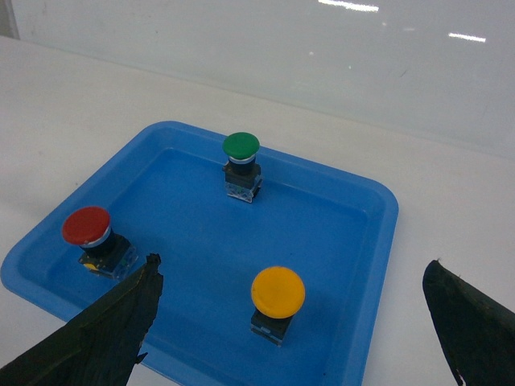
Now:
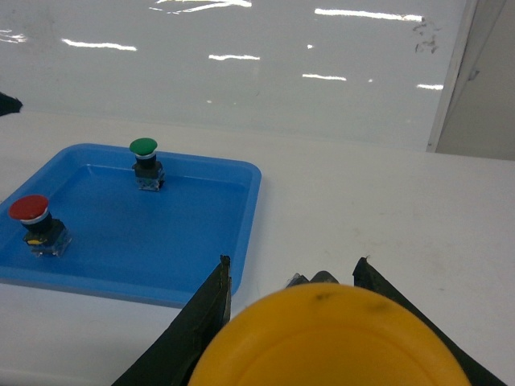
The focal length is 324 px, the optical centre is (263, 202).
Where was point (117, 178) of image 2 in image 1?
[204, 173]
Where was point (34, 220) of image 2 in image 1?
[91, 244]
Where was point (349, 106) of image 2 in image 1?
out of view
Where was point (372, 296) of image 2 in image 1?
on the gripper
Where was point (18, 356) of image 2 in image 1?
out of view
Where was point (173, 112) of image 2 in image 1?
[282, 84]
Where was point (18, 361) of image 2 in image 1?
out of view
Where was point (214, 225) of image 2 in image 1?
[319, 273]
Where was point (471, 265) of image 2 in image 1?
out of view
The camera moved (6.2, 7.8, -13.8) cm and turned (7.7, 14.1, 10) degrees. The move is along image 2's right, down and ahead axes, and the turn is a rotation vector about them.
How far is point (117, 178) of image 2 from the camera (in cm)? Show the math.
Same point in image 1: (204, 173)
Lens distortion: small
Corrected for the turn = (204, 173) rotated by (-7.7, -14.1, -10) degrees = (116, 235)
Shift in y = 235 - 178 = 57 px
Pixels from centre = 235 - 202 = 33 px
Depth = (focal length × move down - pixels from centre × move ahead) / shift = (324 × 7.8 - 33 × (-13.8)) / 57 = (2527.2 - (-455.4)) / 57 = 2982.6 / 57 = 52.3 cm
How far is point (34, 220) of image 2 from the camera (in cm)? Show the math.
Same point in image 1: (91, 244)
Lens distortion: small
Corrected for the turn = (91, 244) rotated by (-7.7, -14.1, -10) degrees = (-21, 346)
Shift in y = 346 - 220 = 126 px
Pixels from centre = 346 - 202 = 144 px
Depth = (focal length × move down - pixels from centre × move ahead) / shift = (324 × 7.8 - 144 × (-13.8)) / 126 = (2527.2 - (-1987.2)) / 126 = 4514.4 / 126 = 35.8 cm
